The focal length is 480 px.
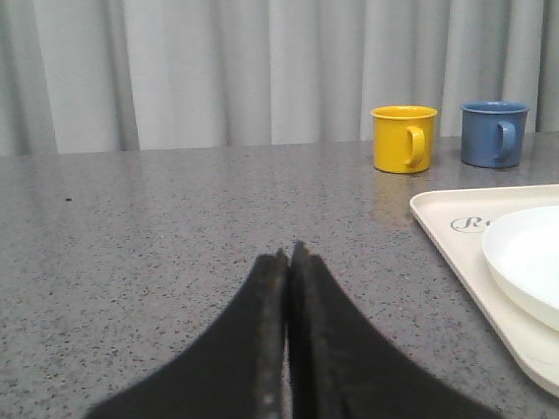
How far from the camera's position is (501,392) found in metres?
0.231

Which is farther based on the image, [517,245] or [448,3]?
[448,3]

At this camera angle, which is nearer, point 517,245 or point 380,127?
point 517,245

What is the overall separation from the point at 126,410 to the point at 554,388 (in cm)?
22.0

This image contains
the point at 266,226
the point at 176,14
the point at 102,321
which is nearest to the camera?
the point at 102,321

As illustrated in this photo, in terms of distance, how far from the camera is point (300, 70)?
0.677 metres

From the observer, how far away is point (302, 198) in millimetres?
496

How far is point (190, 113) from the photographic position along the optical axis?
69.8 centimetres

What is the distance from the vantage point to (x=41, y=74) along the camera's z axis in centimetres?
68.8

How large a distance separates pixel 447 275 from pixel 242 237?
0.167 metres

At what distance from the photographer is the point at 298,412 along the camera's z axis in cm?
9.2

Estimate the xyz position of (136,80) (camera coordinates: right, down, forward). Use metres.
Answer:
(-0.202, -0.183, 0.679)

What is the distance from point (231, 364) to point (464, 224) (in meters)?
0.372

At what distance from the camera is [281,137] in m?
0.713

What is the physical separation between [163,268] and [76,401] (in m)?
0.135

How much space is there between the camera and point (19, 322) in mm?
311

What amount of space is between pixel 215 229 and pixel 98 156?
35.8 cm

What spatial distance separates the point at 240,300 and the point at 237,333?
0.014 meters

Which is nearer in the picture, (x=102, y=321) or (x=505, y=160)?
(x=102, y=321)

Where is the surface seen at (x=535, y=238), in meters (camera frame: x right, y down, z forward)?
(0.194, 0.022, 0.365)

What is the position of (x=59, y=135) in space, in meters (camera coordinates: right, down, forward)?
(-0.318, -0.108, 0.706)

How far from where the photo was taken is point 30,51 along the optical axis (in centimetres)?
67.9

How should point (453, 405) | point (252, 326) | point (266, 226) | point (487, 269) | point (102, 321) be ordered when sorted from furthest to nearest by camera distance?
point (266, 226) > point (487, 269) > point (102, 321) > point (252, 326) > point (453, 405)
